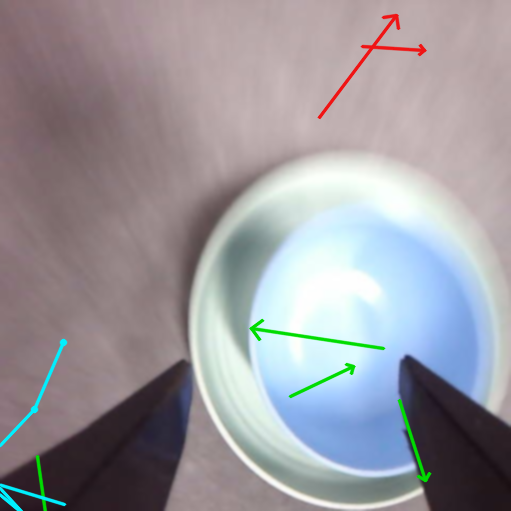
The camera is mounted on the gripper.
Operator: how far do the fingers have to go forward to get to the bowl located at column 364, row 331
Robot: About 17.1 centimeters.
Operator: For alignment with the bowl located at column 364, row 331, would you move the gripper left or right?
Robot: Right.
